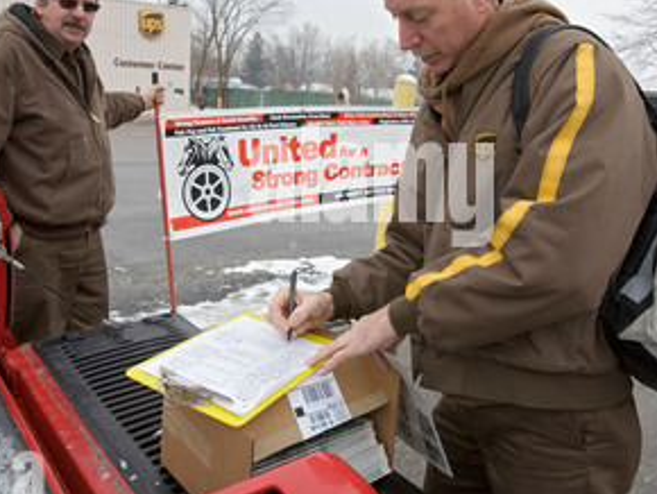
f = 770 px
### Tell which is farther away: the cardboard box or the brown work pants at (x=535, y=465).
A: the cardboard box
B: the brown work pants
B

